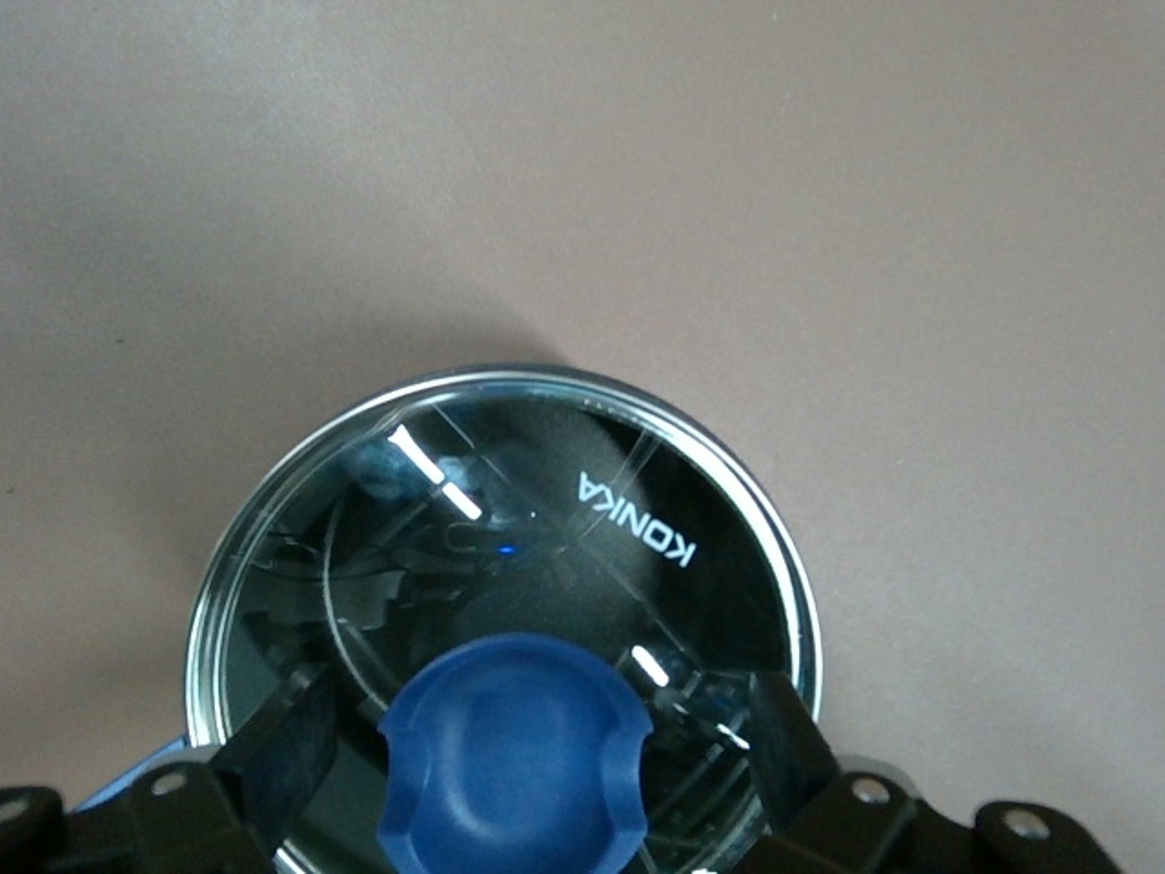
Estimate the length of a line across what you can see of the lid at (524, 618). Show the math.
Actual span ≈ 16.5 cm
Opposite edges: (193, 621), (814, 617)
Span in the image = √((814 - 193)² + (621 - 617)²) = 621 px
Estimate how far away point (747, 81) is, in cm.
26.3
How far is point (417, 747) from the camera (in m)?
0.14
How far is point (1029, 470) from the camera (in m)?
0.29
